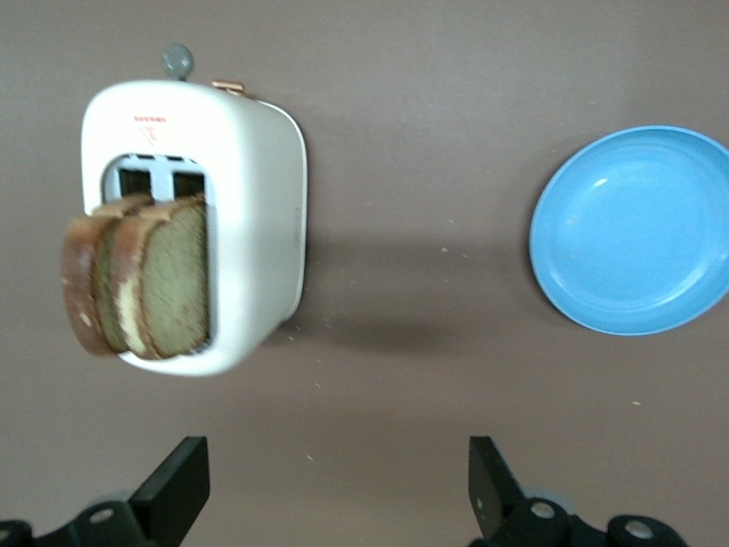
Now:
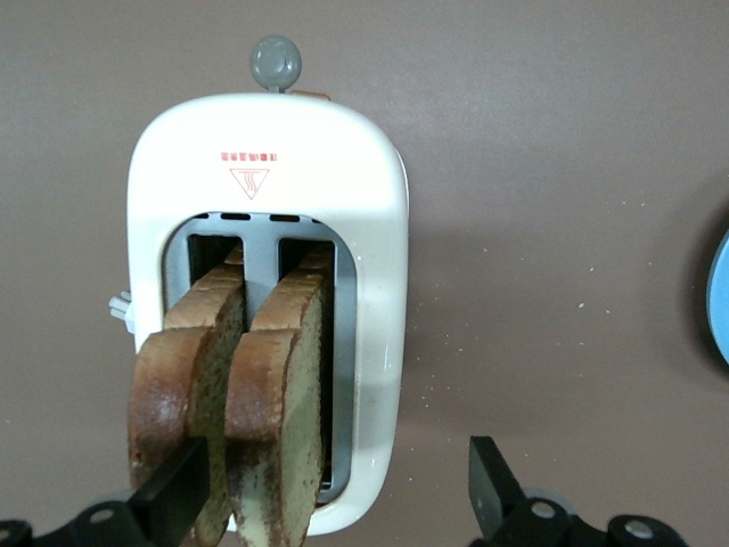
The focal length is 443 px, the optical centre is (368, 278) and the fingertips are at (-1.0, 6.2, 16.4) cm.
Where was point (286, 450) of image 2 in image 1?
[150, 284]
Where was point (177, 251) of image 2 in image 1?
[112, 178]
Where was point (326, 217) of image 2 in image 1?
[196, 158]
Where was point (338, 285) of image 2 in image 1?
[208, 202]
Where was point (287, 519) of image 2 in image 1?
[152, 324]
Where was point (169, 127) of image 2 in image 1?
[105, 100]
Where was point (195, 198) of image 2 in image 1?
[120, 144]
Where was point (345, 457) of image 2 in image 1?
[216, 317]
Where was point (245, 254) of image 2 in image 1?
[152, 182]
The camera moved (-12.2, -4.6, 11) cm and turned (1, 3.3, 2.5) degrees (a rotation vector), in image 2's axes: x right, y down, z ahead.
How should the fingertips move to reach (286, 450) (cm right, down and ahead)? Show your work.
In image 1: (150, 284)
Lens distortion: small
Without the rotation = (150, 284) rotated by (-1, -3.3, -2.5) degrees = (118, 302)
Shift in x = 118 - 286 = -168 px
Pixels from centre = 118 - 368 = -250 px
Depth = (focal length · move right - pixels from centre · move ahead) / shift = (443 · (-12.2) - (-250) · 11) / (-168) = (-5404.6 - (-2750)) / (-168) = -2654.6 / (-168) = 15.8 cm
Right of the camera = (x - centre x) · depth / focal length = (286 - 368) · 15.8 / 443 = -2.9 cm
Down from the camera = (y - centre y) · depth / focal length = (450 - 278) · 15.8 / 443 = 6.1 cm
From the fingertips = (right, down, depth) - fingertips = (-2.9, 6.1, 15.8) - (-1.0, 6.2, 16.4) = (-1.9, -0.1, -0.6) cm
Would closing now pinch that exact spot? yes
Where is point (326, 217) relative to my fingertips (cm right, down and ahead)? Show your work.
In image 1: (196, 158)
Lens distortion: small
Without the rotation = (196, 158) rotated by (-1, -3.3, -2.5) degrees = (162, 172)
Shift in x = 162 - 326 = -164 px
Pixels from centre = 162 - 368 = -206 px
Depth = (focal length · move right - pixels from centre · move ahead) / shift = (443 · (-12.2) - (-206) · 11) / (-164) = (-5404.6 - (-2266)) / (-164) = -3138.6 / (-164) = 19.1 cm
Right of the camera = (x - centre x) · depth / focal length = (326 - 368) · 19.1 / 443 = -1.8 cm
Down from the camera = (y - centre y) · depth / focal length = (217 - 278) · 19.1 / 443 = -2.6 cm
From the fingertips = (right, down, depth) - fingertips = (-1.8, -2.6, 19.1) - (-1.0, 6.2, 16.4) = (-0.8, -8.8, 2.7) cm
Would closing now pinch that exact spot? no
